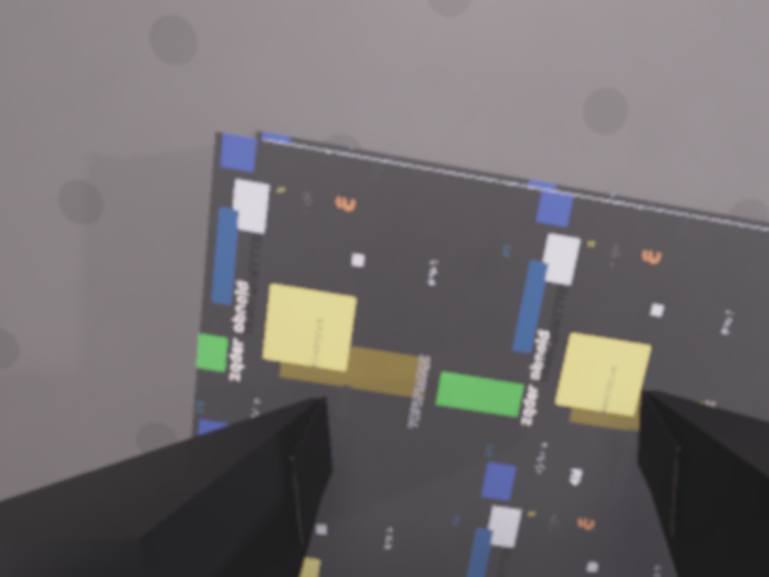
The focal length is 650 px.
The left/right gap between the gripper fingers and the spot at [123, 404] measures ninety-one millimetres to the left.
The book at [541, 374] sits twenty-one millimetres from the gripper's fingertips.
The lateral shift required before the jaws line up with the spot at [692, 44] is forty-eight millimetres to the right.
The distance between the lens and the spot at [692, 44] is one hundred forty-seven millimetres.
